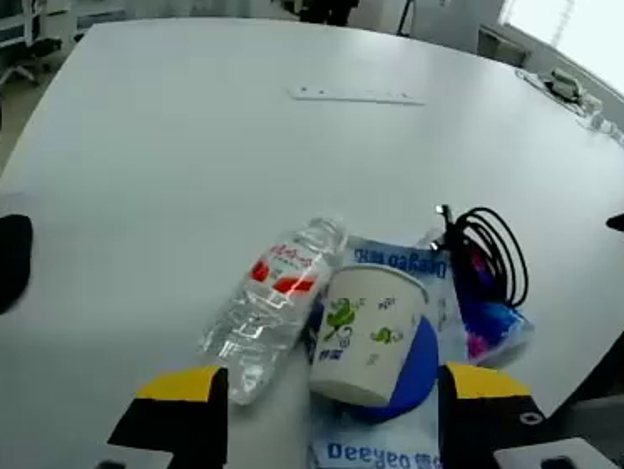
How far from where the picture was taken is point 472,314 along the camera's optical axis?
0.288m

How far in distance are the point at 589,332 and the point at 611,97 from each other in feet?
7.901

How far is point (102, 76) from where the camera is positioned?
517 millimetres

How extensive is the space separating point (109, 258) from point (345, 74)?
60.7 cm

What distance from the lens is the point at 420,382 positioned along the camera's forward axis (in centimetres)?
24.0

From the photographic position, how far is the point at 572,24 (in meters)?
1.736

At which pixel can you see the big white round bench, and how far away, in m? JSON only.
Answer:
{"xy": [290, 134], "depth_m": 0.469}

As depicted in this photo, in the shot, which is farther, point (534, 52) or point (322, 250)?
point (534, 52)

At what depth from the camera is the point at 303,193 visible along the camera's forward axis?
38.7 cm

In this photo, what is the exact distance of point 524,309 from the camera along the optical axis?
1.062 feet

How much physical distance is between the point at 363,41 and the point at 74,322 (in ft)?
3.482

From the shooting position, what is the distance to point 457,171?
495mm

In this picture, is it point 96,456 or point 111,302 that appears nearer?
point 96,456

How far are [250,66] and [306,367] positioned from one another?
1.926ft

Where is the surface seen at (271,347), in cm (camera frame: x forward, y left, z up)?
(22.6, 2.7, -7.5)

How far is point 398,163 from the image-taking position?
47.2 centimetres

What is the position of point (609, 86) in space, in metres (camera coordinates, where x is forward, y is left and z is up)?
(1.640, -2.065, 1.008)

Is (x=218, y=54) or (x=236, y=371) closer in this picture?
(x=236, y=371)

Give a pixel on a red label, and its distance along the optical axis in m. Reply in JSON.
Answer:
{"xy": [291, 283], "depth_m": 0.233}
